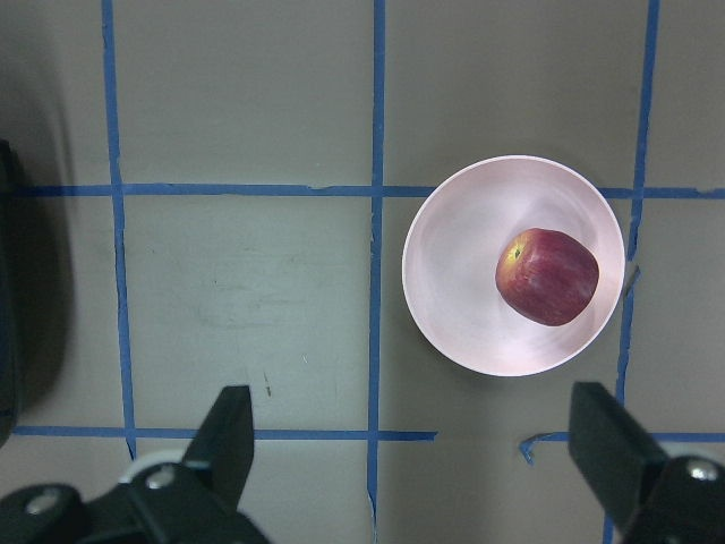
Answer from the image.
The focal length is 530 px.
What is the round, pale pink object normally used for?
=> It is normally used for holding or serving food.
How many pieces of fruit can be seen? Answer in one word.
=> One
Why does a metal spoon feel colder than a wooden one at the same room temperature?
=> Metal conducts heat away from your hand faster than wood does.
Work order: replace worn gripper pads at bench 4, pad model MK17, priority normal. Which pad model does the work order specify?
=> Model MK17
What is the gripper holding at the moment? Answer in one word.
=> Nothing
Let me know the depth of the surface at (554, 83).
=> 47.3 cm
